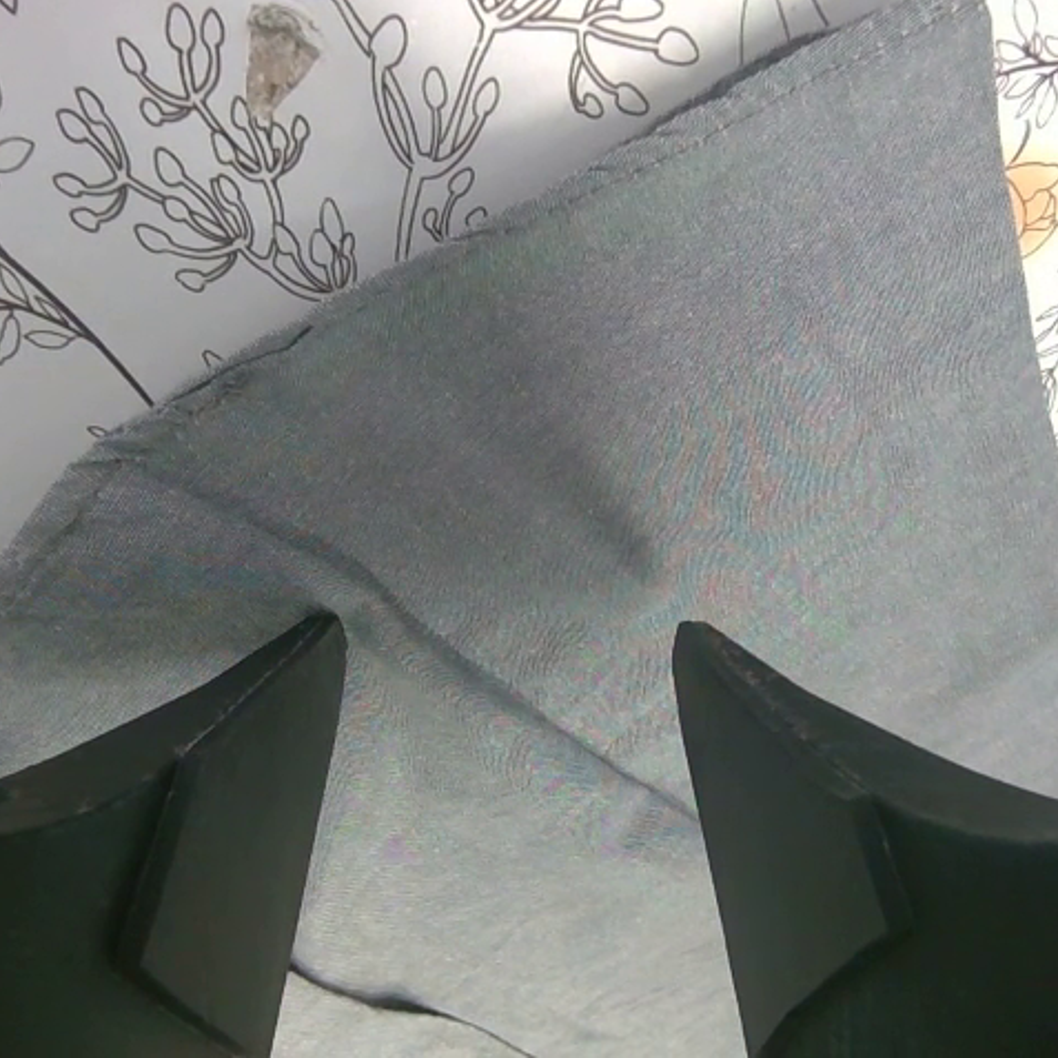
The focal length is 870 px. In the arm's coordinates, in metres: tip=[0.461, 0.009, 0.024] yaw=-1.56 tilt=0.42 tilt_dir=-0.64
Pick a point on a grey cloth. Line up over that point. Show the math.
Grey cloth: at (719, 387)
Where the gripper would land: (497, 620)
Offset right in the image: about 0.036 m
Offset up in the image: about 0.041 m
Image right, in the arm's axes = (cos(yaw), sin(yaw)) = (cos(-1.56), sin(-1.56)) = (0.011, -1.000)
Image up, in the arm's axes = (-sin(yaw), cos(yaw)) = (1.000, 0.011)
Move = offset right * image right + offset up * image up = 0.036 * (0.011, -1.000) + 0.041 * (1.000, 0.011) = (0.041, -0.036) m
Target = tip + move = (0.461, 0.009) + (0.041, -0.036) = (0.502, -0.027) m
Distance to move = sqrt(0.041^2 + (-0.036)^2) = 0.055 m
Lined up before moving (within 0.02 m)? 0.055 >= 0.02, so no
